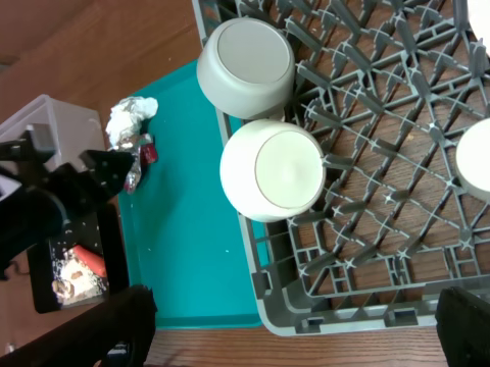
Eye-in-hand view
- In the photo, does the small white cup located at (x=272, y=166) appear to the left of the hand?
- Yep
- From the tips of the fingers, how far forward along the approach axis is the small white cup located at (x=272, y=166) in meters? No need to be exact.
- Approx. 0.24 meters
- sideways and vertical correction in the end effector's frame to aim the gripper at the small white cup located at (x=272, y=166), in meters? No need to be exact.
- Left 0.02 meters, then down 0.05 meters
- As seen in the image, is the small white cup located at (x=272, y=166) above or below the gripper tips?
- Above
